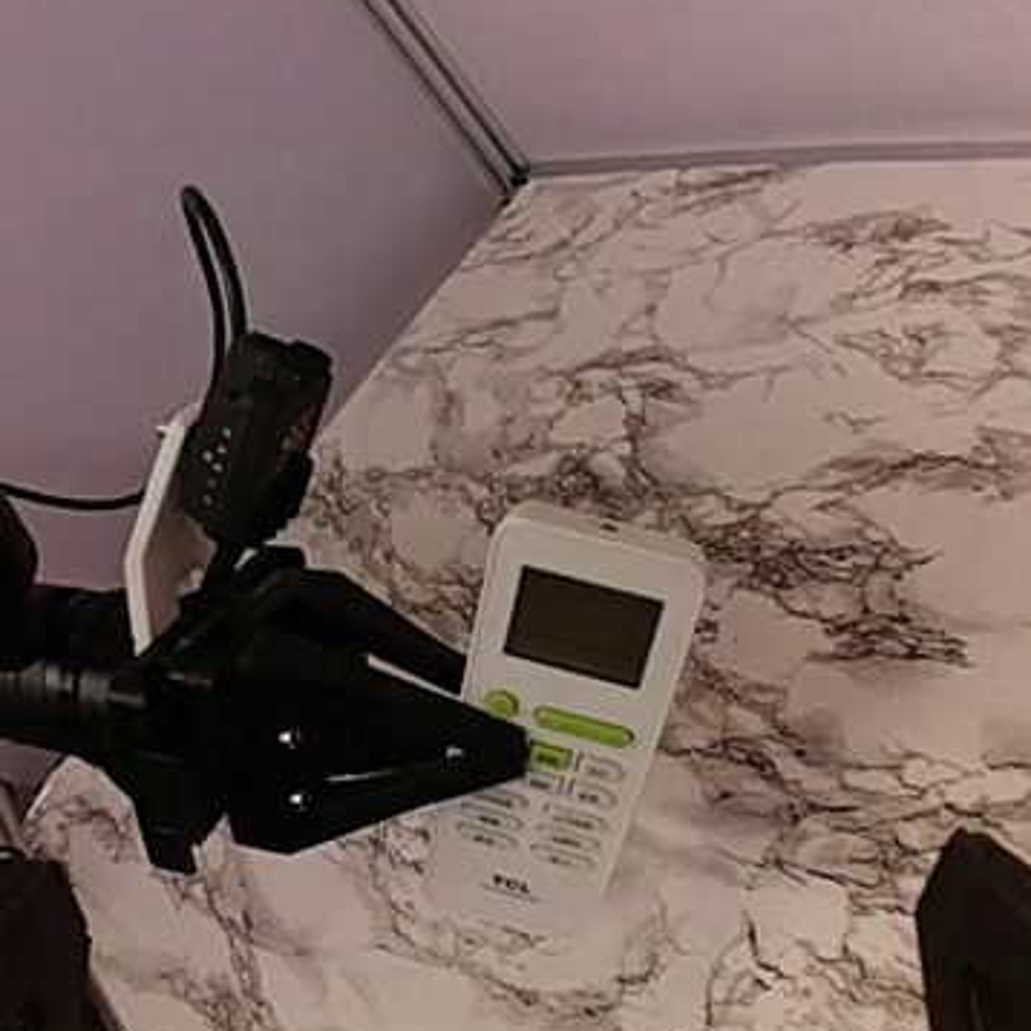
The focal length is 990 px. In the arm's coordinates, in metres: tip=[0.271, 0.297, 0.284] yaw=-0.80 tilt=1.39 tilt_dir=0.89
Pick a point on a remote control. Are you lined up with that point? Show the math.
Remote control: at (594, 600)
Where the gripper would land, going straight down: below the picture
Gap right in the picture ≈ -0.029 m
Gap up in the picture ≈ 0.123 m
Picture right, in the arm's axes = (cos(yaw), sin(yaw)) = (cos(-0.80), sin(-0.80)) = (0.697, -0.717)
Picture up, in the arm's axes = (-sin(yaw), cos(yaw)) = (0.717, 0.697)
Move = gap right · picture right + gap up · picture up = -0.029 · (0.697, -0.717) + 0.123 · (0.717, 0.697) = (0.068, 0.107) m
Target = tip + move = (0.271, 0.297) + (0.068, 0.107) = (0.339, 0.404) m
Distance to move = √(0.068² + 0.107²) = 0.127 m
Lined up (within 0.02 m)? 0.127 ≥ 0.02, so no
